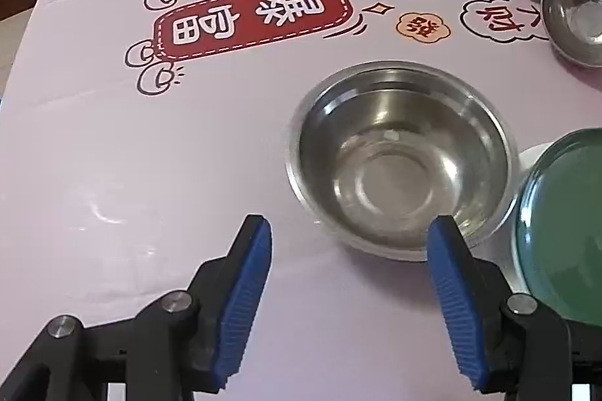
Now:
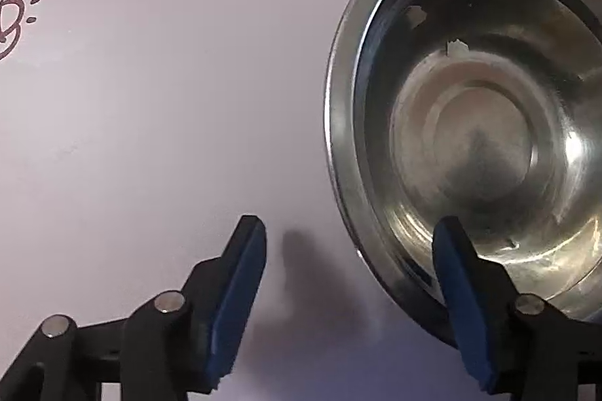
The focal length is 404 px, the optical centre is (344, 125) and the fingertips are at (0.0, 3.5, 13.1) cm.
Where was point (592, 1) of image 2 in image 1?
[474, 112]
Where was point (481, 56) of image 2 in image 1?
[407, 140]
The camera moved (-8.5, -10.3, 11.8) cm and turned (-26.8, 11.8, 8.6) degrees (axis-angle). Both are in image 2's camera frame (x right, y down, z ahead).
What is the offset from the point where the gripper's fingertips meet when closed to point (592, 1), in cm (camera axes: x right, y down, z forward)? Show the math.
In image 1: (474, 112)
Lens distortion: too large to triangulate
Depth by eye ≈ 14.2 cm
Right of the camera ≈ 10.5 cm
Down from the camera ≈ -5.3 cm
Offset = (right, down, depth) − fingertips = (10.5, -5.3, 14.2) − (0.0, 3.5, 13.1) = (10.5, -8.8, 1.1) cm
Between the fingers? no
